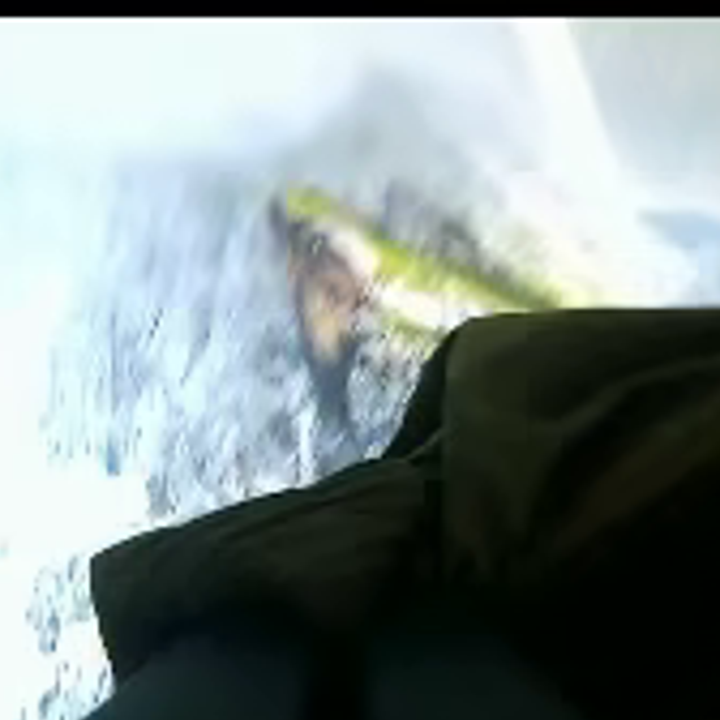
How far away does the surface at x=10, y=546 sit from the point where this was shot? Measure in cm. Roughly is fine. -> 50 centimeters from the camera.
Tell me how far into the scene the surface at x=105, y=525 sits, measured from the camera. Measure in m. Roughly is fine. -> About 0.53 meters.
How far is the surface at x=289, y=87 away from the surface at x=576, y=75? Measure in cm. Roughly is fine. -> I get 22 centimeters.
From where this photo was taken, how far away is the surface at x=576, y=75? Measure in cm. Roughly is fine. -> It's roughly 77 centimeters from the lens.
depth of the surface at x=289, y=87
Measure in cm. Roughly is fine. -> It's 69 centimeters away.
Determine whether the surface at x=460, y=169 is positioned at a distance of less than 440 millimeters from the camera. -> No
